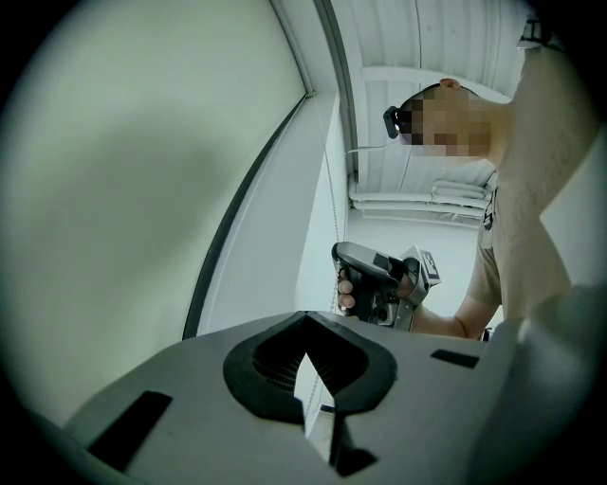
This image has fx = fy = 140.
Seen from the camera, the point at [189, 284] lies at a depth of 24 centimeters.
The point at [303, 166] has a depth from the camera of 39 centimeters.
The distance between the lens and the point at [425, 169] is 132 centimeters.
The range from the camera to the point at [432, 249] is 151 centimeters.
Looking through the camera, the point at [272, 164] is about 44 centimeters away.
